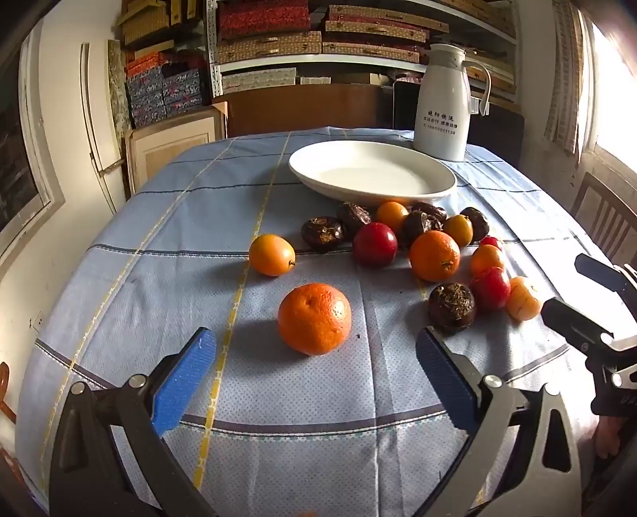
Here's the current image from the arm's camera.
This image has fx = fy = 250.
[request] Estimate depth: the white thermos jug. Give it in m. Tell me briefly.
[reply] 0.423 m from the camera.
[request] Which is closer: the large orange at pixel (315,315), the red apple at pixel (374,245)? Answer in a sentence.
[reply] That would be the large orange.
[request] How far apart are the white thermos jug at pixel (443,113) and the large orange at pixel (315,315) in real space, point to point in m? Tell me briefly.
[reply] Somewhere around 0.546 m.
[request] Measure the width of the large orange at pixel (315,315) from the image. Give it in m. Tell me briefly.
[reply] Roughly 0.045 m.
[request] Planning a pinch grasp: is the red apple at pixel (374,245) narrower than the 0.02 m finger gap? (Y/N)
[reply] N
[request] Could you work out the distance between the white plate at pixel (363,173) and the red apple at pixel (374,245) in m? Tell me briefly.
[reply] Approximately 0.225 m.
